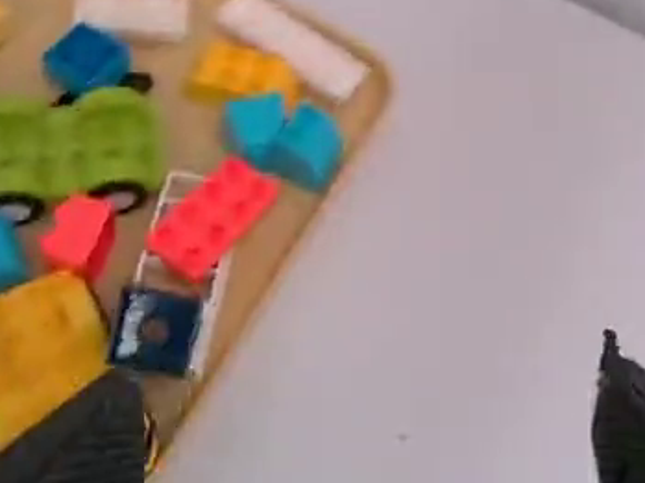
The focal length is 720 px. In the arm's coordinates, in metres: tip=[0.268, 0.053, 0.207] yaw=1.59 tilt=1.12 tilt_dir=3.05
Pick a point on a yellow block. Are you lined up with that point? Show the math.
Yellow block: at (28, 345)
Spot straight below the gripper: below the picture
Offset right in the picture ≈ -0.095 m
Offset up in the picture ≈ 0.083 m
Picture right, in the arm's axes = (cos(yaw), sin(yaw)) = (cos(1.59), sin(1.59)) = (-0.019, 1.000)
Picture up, in the arm's axes = (-sin(yaw), cos(yaw)) = (-1.000, -0.019)
Move = offset right × picture right + offset up × picture up = -0.095 × (-0.019, 1.000) + 0.083 × (-1.000, -0.019) = (-0.081, -0.097) m
Target = tip + move = (0.268, 0.053) + (-0.081, -0.097) = (0.187, -0.044) m
Length of the move = √((-0.081)² + (-0.097)²) = 0.126 m
Lined up (within 0.02 m)? 0.126 ≥ 0.02, so no
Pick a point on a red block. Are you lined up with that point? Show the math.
Red block: at (217, 213)
Spot straight below the gripper: below the picture
Offset right in the picture ≈ -0.027 m
Offset up in the picture ≈ 0.153 m
Picture right, in the arm's axes = (cos(yaw), sin(yaw)) = (cos(1.59), sin(1.59)) = (-0.019, 1.000)
Picture up, in the arm's axes = (-sin(yaw), cos(yaw)) = (-1.000, -0.019)
Move = offset right × picture right + offset up × picture up = -0.027 × (-0.019, 1.000) + 0.153 × (-1.000, -0.019) = (-0.152, -0.030) m
Target = tip + move = (0.268, 0.053) + (-0.152, -0.030) = (0.116, 0.023) m
Length of the move = √((-0.152)² + (-0.030)²) = 0.155 m
Lined up (within 0.02 m)? 0.155 ≥ 0.02, so no
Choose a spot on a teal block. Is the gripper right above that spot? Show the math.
Teal block: at (254, 121)
Spot straight below the gripper: below the picture
Offset right in the picture ≈ -0.015 m
Offset up in the picture ≈ 0.206 m
Picture right, in the arm's axes = (cos(yaw), sin(yaw)) = (cos(1.59), sin(1.59)) = (-0.019, 1.000)
Picture up, in the arm's axes = (-sin(yaw), cos(yaw)) = (-1.000, -0.019)
Move = offset right × picture right + offset up × picture up = -0.015 × (-0.019, 1.000) + 0.206 × (-1.000, -0.019) = (-0.206, -0.019) m
Target = tip + move = (0.268, 0.053) + (-0.206, -0.019) = (0.062, 0.034) m
Length of the move = √((-0.206)² + (-0.019)²) = 0.207 m
Lined up (within 0.02 m)? 0.207 ≥ 0.02, so no
